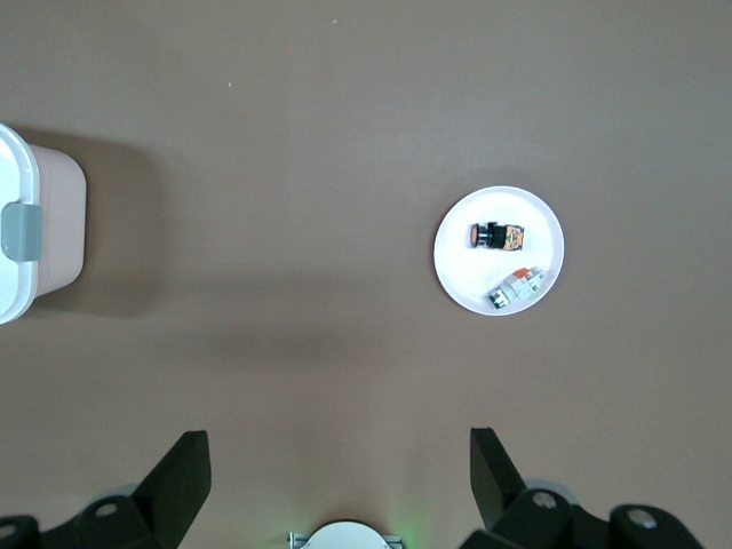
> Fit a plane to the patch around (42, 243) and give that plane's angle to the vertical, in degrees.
Approximately 19 deg
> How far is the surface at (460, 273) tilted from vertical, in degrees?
Approximately 87 deg
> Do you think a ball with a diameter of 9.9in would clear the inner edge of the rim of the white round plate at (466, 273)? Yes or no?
No
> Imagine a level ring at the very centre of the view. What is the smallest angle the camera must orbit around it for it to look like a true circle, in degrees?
Approximately 9 deg
